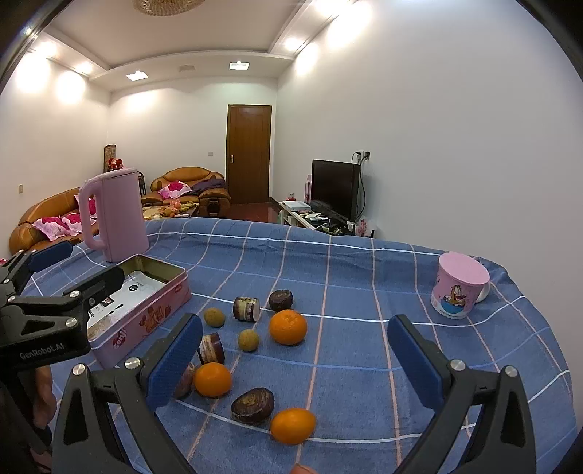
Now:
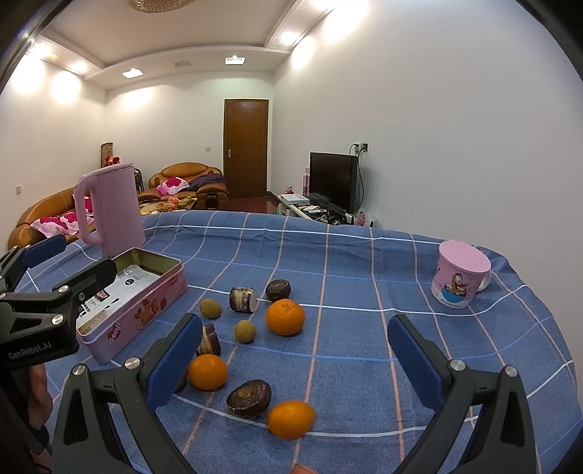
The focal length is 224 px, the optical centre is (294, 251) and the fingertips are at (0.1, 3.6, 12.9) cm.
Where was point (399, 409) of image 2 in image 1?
[397, 416]
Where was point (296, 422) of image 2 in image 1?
[297, 428]
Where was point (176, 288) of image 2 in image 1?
[180, 296]
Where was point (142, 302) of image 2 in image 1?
[147, 309]
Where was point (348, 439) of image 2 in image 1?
[347, 445]
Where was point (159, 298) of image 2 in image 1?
[164, 306]
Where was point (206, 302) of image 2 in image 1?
[210, 311]
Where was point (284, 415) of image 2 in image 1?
[286, 421]
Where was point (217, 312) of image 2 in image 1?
[221, 320]
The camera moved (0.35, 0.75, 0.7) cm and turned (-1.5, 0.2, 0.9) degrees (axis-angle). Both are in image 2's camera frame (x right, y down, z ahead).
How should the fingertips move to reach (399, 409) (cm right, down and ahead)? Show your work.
Match in image 1: (397, 416)
Lens distortion: too large to triangulate
Estimated depth ≈ 15.5 cm
Right of the camera ≈ 10.0 cm
Down from the camera ≈ 15.0 cm
From the fingertips = (right, down, depth) − fingertips = (10.0, 15.0, 15.5) − (0.1, 3.6, 12.9) = (9.9, 11.4, 2.6) cm
Between the fingers? no
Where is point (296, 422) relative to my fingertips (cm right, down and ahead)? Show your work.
Match in image 1: (297, 428)
Lens distortion: too large to triangulate
Estimated depth ≈ 13.5 cm
Right of the camera ≈ 0.1 cm
Down from the camera ≈ 13.2 cm
From the fingertips = (right, down, depth) − fingertips = (0.1, 13.2, 13.5) − (0.1, 3.6, 12.9) = (0.0, 9.6, 0.6) cm
Between the fingers? no
